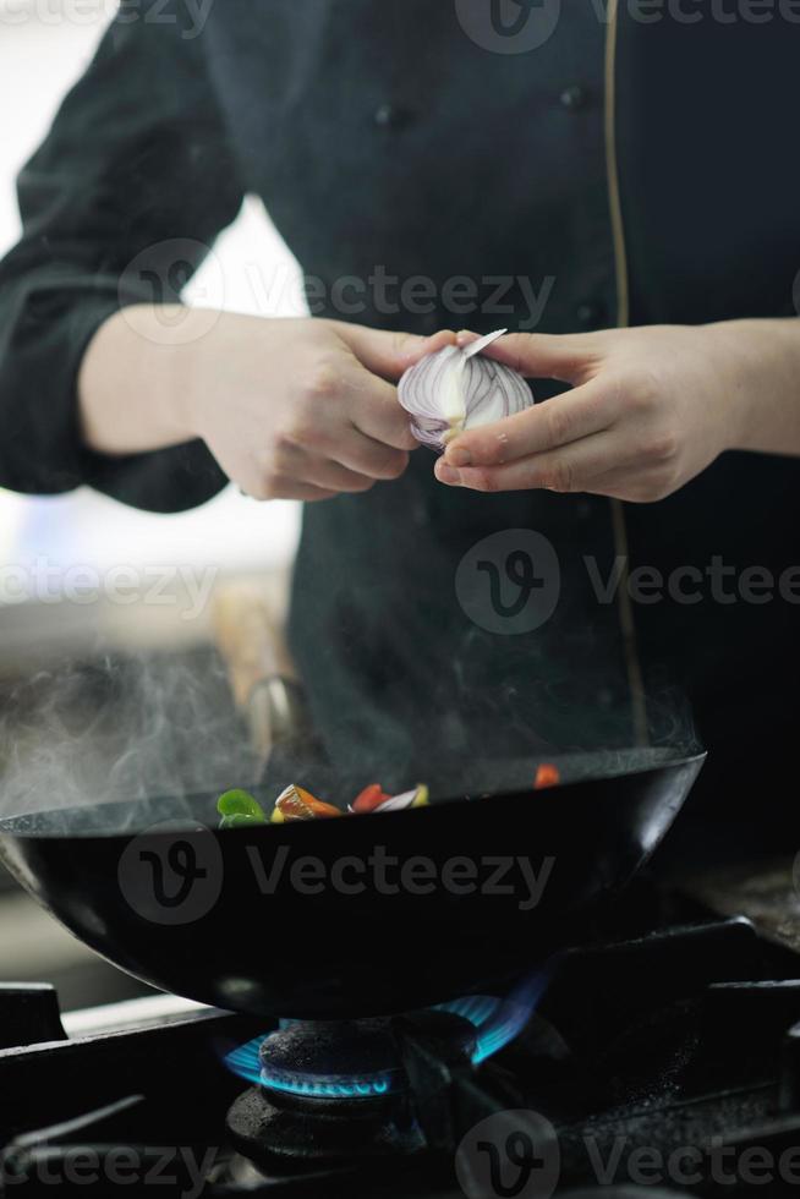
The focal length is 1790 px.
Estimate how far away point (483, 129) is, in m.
1.11
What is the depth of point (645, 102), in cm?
109.0
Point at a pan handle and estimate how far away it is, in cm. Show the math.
Location: (258, 667)
Edge pixels: (233, 582), (283, 742)
Size in pixels = sqrt((283 - 233)**2 + (742 - 582)**2) = 168 px
True size ~ 10.8 cm
Depth = focal length * true size / size in pixels = 1790 * 10.8 / 168 = 115.1 cm
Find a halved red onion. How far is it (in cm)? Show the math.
Location: (459, 394)
Edge pixels: (401, 404), (526, 383)
Size in pixels = sqrt((526 - 401)**2 + (404 - 383)**2) = 127 px
True size ~ 5.8 cm
Depth = focal length * true size / size in pixels = 1790 * 5.8 / 127 = 81.7 cm
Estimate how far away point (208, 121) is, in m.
1.16
